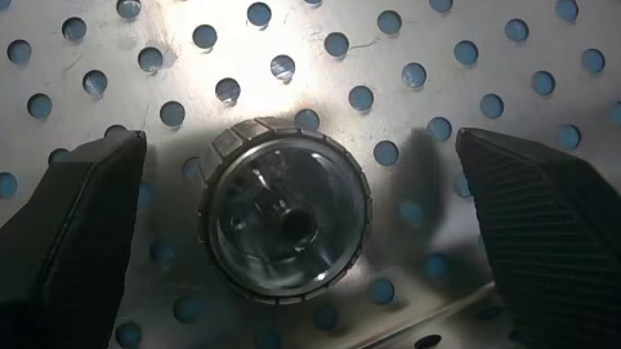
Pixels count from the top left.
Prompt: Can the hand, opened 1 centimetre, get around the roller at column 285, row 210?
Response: No

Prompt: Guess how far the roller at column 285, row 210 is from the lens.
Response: 9.3 centimetres

